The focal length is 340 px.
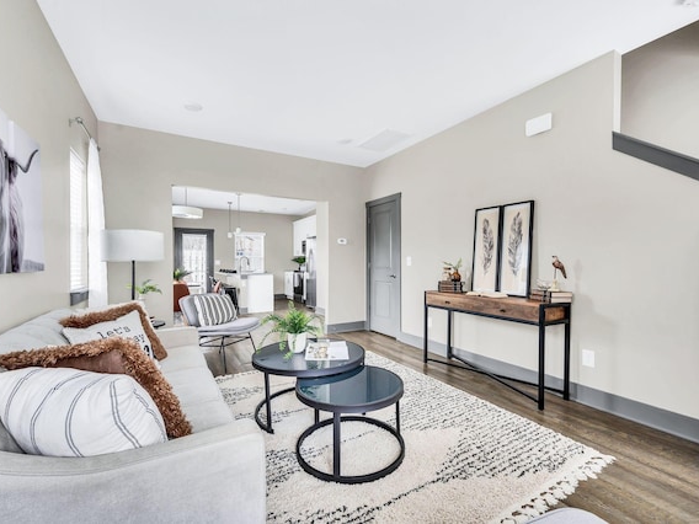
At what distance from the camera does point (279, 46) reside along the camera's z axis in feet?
8.45

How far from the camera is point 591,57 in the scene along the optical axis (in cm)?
264

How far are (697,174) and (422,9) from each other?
80.9 inches

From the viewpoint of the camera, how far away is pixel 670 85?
8.70ft

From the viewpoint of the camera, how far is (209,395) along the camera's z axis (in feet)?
6.18

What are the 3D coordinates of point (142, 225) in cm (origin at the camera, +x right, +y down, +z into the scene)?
(-247, -43, 415)

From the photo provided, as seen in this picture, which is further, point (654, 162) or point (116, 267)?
point (116, 267)

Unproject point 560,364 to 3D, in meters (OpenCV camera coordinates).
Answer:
(1.83, 0.89, 2.93)

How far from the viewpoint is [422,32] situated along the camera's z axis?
94.7 inches

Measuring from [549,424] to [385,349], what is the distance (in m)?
2.24

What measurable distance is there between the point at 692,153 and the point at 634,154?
46 centimetres

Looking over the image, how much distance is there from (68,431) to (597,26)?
347 centimetres

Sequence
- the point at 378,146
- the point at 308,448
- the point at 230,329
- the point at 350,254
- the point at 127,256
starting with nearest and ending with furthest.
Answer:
the point at 308,448 < the point at 127,256 < the point at 230,329 < the point at 378,146 < the point at 350,254

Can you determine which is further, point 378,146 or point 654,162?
point 378,146

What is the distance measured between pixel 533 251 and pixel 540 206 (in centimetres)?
42

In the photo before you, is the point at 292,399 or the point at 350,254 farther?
the point at 350,254

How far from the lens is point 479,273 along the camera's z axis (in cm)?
359

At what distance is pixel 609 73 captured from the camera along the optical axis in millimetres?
2585

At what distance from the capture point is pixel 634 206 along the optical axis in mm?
2470

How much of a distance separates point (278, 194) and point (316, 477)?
3.95 metres

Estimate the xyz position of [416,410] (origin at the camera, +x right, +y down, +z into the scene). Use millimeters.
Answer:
(512, 1125, 2596)

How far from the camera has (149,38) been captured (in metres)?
2.49

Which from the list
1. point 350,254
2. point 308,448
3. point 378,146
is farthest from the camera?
point 350,254
